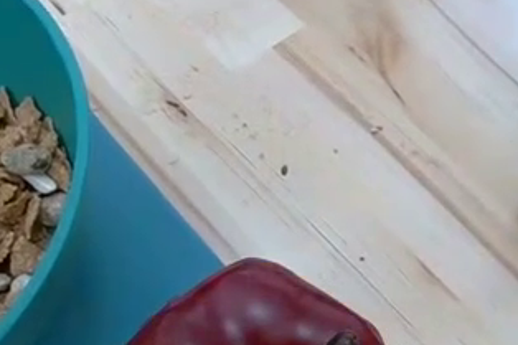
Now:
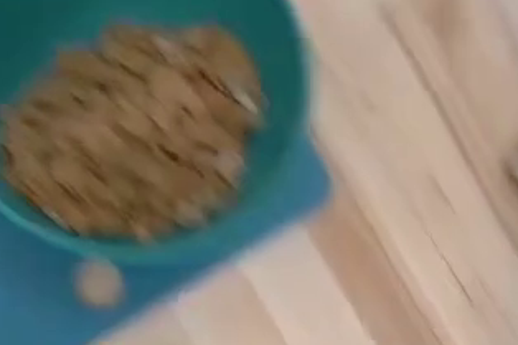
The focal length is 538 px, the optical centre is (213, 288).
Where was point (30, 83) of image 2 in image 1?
out of view
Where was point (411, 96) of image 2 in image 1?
[352, 150]
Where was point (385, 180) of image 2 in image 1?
[333, 273]
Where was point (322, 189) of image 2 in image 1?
hidden
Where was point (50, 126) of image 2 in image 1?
out of view
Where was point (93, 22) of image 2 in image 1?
out of view
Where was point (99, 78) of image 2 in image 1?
out of view
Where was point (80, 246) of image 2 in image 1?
out of view
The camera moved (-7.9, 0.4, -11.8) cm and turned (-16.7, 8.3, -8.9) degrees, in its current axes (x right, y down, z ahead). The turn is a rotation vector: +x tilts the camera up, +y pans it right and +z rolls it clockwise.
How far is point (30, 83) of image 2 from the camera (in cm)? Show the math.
Match in image 1: out of view, so can't triangulate
Depth by eye ≈ 25.2 cm
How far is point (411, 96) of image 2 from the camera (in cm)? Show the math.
Match in image 1: (352, 150)
Lens distortion: small
Corrected for the turn = (352, 150) rotated by (16.7, -8.3, 8.9) degrees = (317, -7)
Disparity in y = -7 - 96 = -103 px
Pixels from centre = -7 - 288 = -295 px
Depth = (focal length · move down - pixels from centre · move ahead) / disparity = (538 · 0.4 - (-295) · (-11.8)) / (-103) = (215.2 - 3481) / (-103) = -3265.8 / (-103) = 31.7 cm
